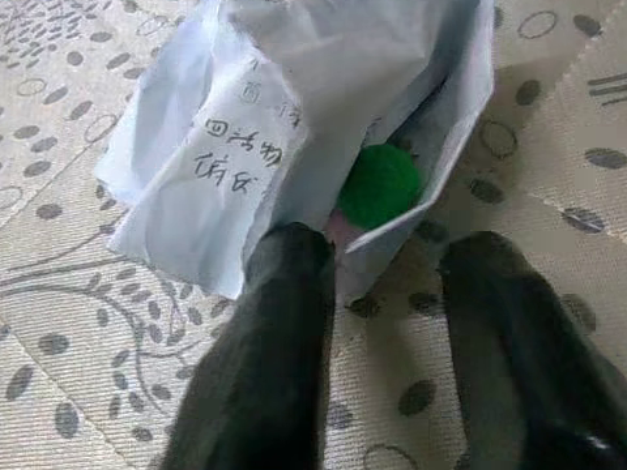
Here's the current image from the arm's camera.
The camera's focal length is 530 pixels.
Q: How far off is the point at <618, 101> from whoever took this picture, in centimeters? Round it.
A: It's roughly 11 cm from the lens.
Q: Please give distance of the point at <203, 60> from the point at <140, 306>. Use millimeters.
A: Roughly 59 mm.
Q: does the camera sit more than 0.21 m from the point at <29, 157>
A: no
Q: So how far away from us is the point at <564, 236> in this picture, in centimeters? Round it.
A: 10 cm or so.
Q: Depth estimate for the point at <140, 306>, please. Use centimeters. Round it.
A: It's about 12 cm away.
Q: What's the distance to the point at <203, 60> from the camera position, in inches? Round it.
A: 5 in.
